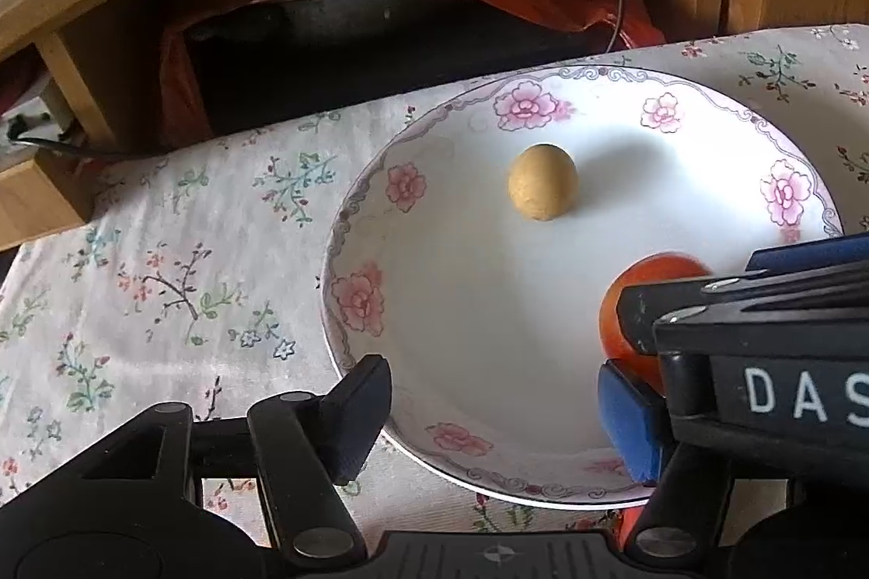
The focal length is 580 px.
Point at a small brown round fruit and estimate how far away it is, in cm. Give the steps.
Pixel: (540, 176)
Edges: (542, 144), (542, 220)
Apparent size = 220 - 144 = 76 px
Physical size ≈ 2.9 cm
Depth = focal length × physical size / apparent size = 580 × 2.9 / 76 = 22.1 cm
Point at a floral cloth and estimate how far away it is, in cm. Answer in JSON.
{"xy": [186, 292], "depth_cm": 24.3}
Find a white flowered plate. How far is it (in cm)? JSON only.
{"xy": [480, 302], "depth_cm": 21.1}
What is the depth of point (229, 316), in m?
0.23
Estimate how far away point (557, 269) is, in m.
0.22
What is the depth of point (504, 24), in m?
0.37
